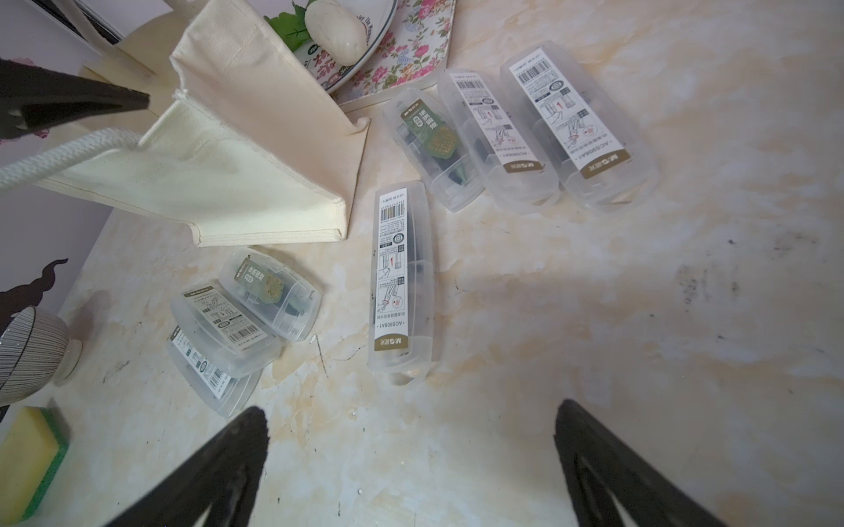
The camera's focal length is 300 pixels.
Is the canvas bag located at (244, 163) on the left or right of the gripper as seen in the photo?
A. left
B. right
A
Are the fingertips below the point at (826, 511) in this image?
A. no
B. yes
A
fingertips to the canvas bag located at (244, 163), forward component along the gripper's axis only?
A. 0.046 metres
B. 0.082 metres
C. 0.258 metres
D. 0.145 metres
D
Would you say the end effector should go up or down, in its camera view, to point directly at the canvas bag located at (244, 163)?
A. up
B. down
A
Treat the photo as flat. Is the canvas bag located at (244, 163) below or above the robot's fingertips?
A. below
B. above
B
